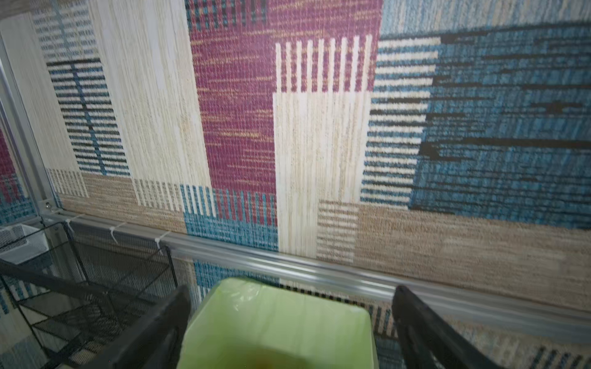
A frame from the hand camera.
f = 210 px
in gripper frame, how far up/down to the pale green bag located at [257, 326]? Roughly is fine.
35 centimetres down

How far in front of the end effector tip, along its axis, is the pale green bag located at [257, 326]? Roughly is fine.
20 centimetres

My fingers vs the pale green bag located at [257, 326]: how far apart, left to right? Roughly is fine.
7 centimetres to the left

